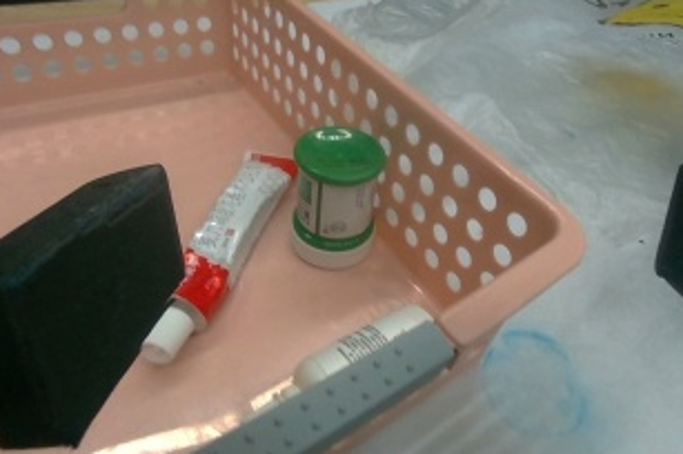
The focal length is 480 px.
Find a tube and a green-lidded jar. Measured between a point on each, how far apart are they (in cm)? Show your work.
Tube: at (216, 252), depth ≈ 20.6 cm
Green-lidded jar: at (339, 152), depth ≈ 20.8 cm
Gap across the image ≈ 6.7 cm
Depth gap = 20.8 − 20.6 = 0.2 cm
Distance = √(gap across the image² + depth gap²) = √(6.7² + 0.2²) = 6.7 cm
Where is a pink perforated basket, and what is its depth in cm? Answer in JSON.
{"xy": [181, 81], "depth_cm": 32.3}
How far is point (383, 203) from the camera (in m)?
0.233
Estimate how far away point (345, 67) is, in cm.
22.6
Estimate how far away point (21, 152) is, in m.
0.255
